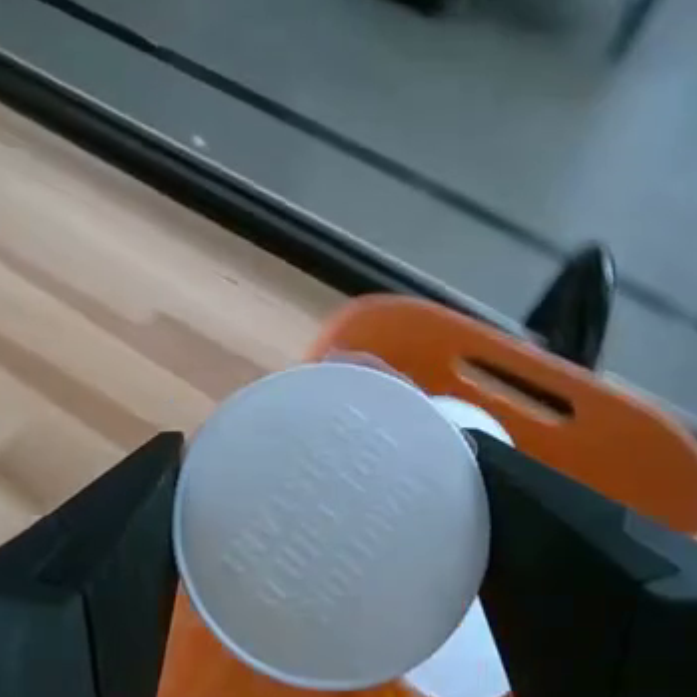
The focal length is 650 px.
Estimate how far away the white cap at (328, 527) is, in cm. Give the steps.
Actual size: about 4.3 cm
Edges: (174, 527), (488, 527)
Size in the image = 488 - 174 = 314 px
Distance = focal length * actual size / size in the image = 650 * 4.3 / 314 = 8.9 cm
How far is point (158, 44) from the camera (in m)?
2.02
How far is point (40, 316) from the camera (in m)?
0.32
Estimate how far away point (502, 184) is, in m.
1.87
